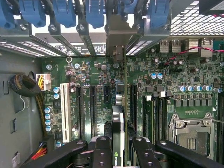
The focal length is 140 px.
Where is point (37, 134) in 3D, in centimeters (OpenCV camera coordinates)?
(-10.6, 7.1, 19.7)

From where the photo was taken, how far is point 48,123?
0.202 m

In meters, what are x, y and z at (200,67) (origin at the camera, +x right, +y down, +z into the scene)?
(0.142, -0.029, 0.216)

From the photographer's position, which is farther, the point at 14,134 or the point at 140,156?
the point at 14,134

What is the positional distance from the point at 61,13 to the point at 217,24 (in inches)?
5.88

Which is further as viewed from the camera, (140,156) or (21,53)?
(21,53)

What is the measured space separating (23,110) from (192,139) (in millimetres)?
251

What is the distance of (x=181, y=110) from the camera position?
21.8 cm

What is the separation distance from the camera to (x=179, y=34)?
169 millimetres

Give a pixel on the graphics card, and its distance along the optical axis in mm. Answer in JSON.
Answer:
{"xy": [118, 129], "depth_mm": 132}

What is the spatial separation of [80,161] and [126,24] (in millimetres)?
101

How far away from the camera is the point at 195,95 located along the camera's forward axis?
217 millimetres

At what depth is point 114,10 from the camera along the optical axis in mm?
95

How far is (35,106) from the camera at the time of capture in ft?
0.642

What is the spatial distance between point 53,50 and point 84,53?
0.044 m

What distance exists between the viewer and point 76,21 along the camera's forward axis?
0.093 meters

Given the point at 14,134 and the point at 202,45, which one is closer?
the point at 14,134

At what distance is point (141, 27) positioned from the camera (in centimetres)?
10.1

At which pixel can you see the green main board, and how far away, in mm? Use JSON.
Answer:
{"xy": [98, 101], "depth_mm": 211}
